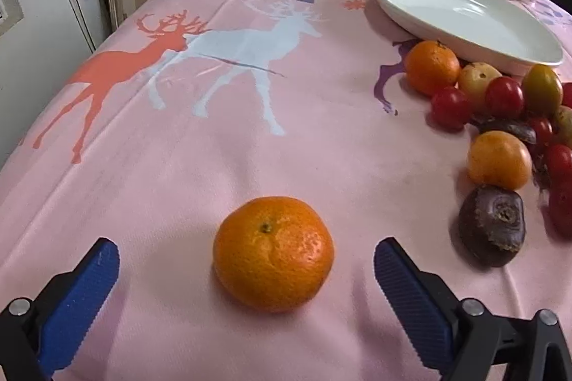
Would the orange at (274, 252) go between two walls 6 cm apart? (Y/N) Y
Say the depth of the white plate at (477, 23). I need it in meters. 0.292 m
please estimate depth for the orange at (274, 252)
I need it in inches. 4.0 in
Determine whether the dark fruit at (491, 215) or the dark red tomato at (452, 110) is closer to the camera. the dark fruit
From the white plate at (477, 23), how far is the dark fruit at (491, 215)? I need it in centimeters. 32.0 cm
